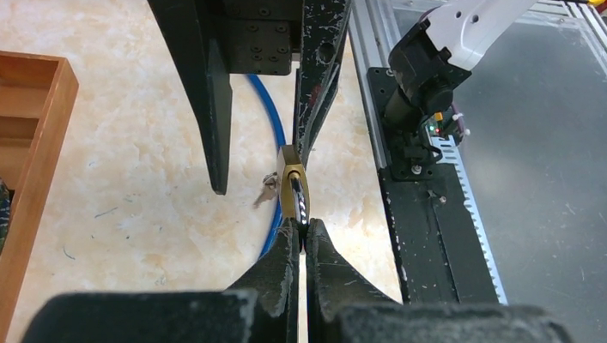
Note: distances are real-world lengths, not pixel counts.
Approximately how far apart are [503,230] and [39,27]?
691 mm

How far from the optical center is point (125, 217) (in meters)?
0.41

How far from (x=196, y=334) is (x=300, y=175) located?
0.441 ft

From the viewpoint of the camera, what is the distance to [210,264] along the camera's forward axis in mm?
403

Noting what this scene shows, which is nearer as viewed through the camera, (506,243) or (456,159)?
(506,243)

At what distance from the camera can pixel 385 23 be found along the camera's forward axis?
0.66 meters

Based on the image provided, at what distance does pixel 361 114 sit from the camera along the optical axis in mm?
550

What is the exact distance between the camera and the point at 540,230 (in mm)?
505

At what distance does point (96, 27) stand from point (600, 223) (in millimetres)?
780

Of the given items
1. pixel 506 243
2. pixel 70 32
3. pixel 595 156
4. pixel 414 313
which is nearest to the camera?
pixel 414 313

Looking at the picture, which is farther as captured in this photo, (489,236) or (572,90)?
(572,90)

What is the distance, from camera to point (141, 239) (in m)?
0.40

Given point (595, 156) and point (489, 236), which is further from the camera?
point (595, 156)

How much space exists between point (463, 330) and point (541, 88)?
76.1 centimetres

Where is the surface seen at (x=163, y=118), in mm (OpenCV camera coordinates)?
(-180, -68, 479)

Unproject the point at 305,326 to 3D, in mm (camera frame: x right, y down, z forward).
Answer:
(0, 32, 76)

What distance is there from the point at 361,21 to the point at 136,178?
1.487 ft

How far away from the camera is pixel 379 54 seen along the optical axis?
61.9cm

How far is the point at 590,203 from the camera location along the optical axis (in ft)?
1.79

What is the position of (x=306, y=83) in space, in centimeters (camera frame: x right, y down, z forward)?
(0.1, -4.1, 17.5)

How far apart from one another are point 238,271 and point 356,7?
0.51m

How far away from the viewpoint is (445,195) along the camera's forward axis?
49.9 centimetres

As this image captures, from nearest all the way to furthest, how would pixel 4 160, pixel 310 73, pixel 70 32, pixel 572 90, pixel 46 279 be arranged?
pixel 310 73
pixel 46 279
pixel 4 160
pixel 70 32
pixel 572 90
